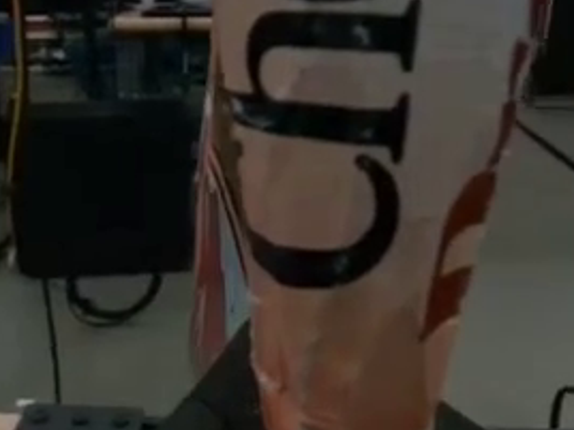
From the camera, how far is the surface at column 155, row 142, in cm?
221cm
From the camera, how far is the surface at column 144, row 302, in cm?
221cm
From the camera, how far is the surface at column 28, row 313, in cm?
213cm
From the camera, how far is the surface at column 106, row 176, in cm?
219cm
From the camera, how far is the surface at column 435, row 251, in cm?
6cm
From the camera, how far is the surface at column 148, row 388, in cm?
180cm
